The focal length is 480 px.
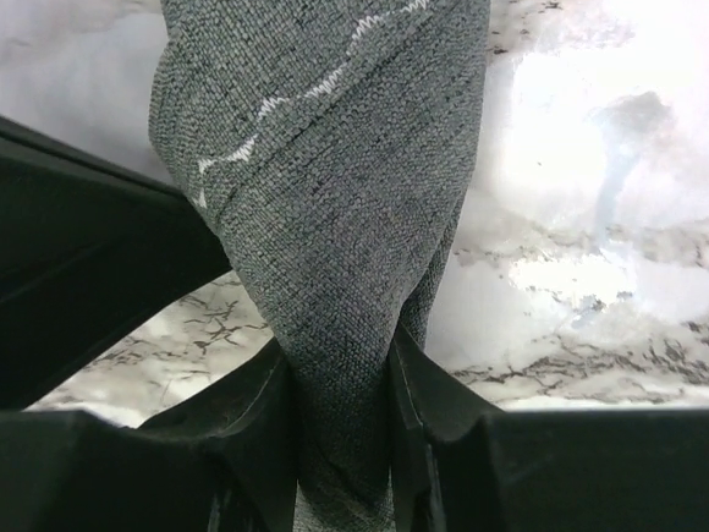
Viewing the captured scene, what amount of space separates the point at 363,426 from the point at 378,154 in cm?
6.1

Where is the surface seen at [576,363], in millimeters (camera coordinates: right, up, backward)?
(68, -30, -145)

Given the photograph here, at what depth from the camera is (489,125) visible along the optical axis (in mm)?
126

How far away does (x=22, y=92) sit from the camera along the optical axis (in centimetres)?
15.1

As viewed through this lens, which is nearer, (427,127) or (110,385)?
(427,127)

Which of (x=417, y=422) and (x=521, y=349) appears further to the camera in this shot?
(x=521, y=349)

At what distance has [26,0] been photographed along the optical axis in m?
0.140

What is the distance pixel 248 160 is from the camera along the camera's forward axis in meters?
0.092

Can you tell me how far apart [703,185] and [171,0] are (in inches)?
5.17

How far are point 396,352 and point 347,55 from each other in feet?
0.208

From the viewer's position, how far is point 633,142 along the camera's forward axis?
0.393 ft

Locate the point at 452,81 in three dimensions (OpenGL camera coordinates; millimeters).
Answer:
(19, 36, -93)

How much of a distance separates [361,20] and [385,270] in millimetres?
48

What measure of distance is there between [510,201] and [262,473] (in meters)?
0.094

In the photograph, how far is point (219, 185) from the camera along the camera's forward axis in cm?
9.6

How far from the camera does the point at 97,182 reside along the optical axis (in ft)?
0.355

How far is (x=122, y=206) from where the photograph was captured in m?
0.114

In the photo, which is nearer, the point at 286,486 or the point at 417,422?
the point at 417,422

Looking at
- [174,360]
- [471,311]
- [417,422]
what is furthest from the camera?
[174,360]

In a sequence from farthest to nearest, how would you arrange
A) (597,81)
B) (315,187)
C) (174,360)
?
(174,360) → (597,81) → (315,187)

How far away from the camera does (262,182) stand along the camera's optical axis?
0.303ft

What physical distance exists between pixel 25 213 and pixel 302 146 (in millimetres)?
61

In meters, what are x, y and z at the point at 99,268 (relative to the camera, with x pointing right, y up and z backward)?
(-0.061, -0.001, -0.116)
